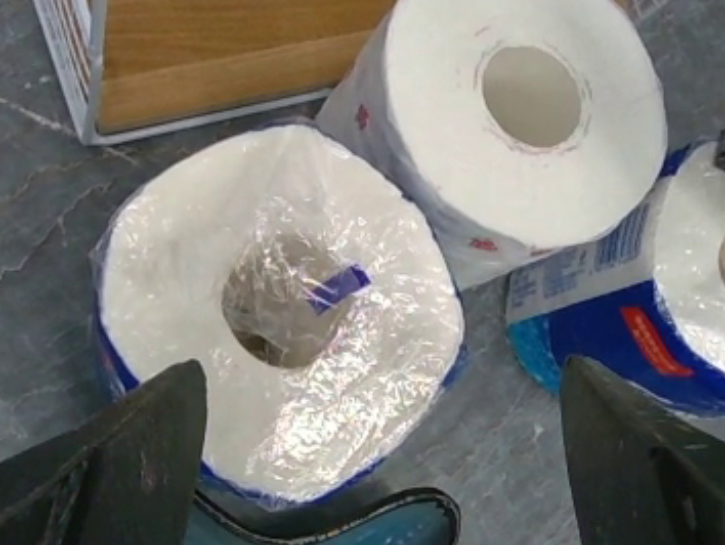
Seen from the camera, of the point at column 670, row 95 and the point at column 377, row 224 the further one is the point at column 670, row 95.
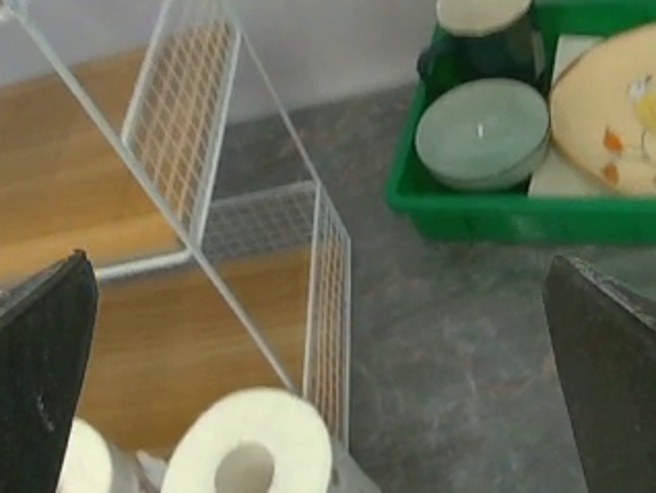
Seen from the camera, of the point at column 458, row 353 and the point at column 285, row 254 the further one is the point at column 285, row 254.
